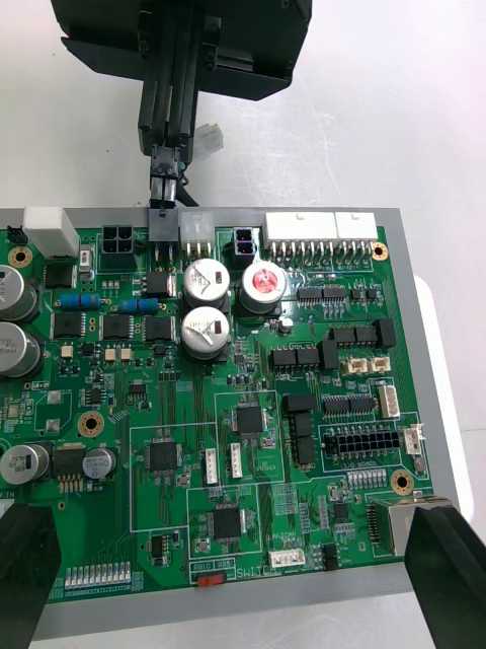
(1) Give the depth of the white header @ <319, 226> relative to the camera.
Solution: 17.2 cm
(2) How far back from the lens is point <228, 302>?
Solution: 16.4 cm
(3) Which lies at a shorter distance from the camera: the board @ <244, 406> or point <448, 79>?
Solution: the board @ <244, 406>
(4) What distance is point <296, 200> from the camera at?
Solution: 36.7 cm
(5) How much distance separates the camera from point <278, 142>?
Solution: 38.4 cm
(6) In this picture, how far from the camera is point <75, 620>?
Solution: 13.0 cm
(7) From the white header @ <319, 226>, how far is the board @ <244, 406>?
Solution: 8.2 cm
